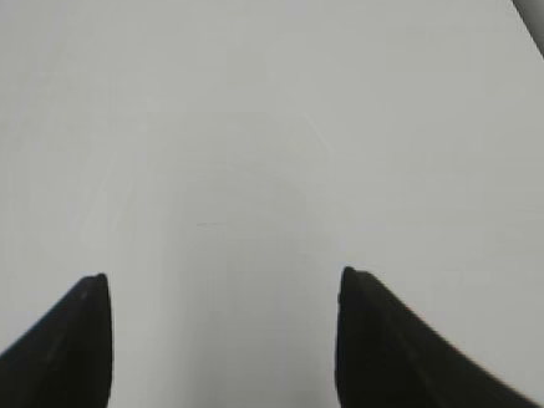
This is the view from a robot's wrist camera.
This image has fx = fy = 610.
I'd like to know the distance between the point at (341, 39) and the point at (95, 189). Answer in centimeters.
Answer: 23.1 cm
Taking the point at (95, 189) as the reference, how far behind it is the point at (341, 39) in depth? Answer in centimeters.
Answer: 9.6 cm
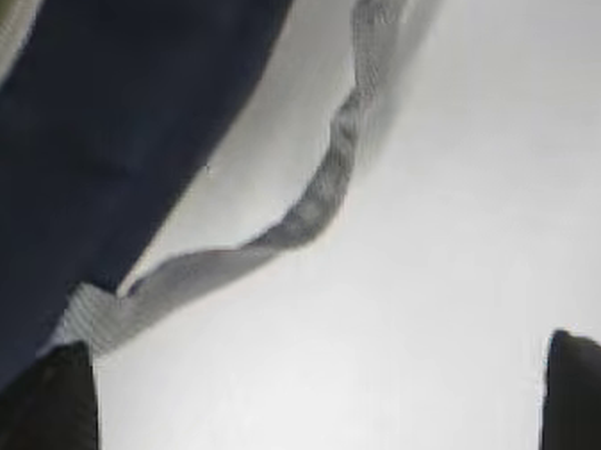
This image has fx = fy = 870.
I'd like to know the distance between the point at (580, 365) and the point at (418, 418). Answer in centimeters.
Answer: 24.5 cm
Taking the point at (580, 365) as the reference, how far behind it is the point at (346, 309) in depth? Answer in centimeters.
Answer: 24.0 cm
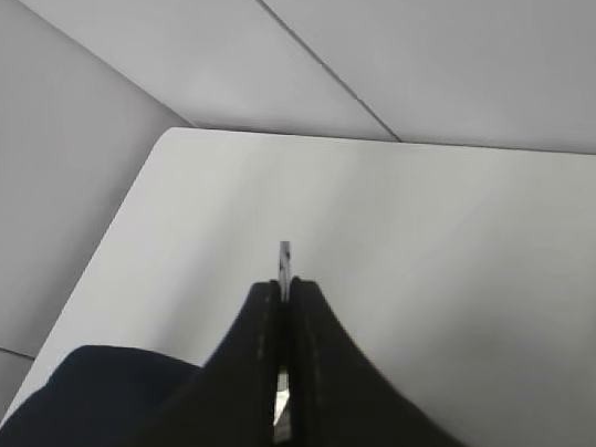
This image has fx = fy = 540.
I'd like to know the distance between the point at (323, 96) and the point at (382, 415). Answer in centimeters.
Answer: 34.5 cm
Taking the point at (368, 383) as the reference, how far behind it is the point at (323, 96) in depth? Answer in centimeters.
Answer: 31.6 cm
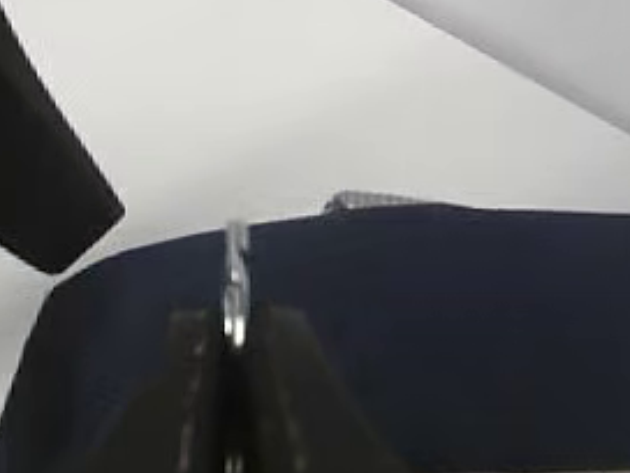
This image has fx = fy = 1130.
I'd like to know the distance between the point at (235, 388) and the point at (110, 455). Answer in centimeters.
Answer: 1.7 cm
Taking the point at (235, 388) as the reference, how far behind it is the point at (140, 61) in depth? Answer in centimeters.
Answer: 56.0 cm
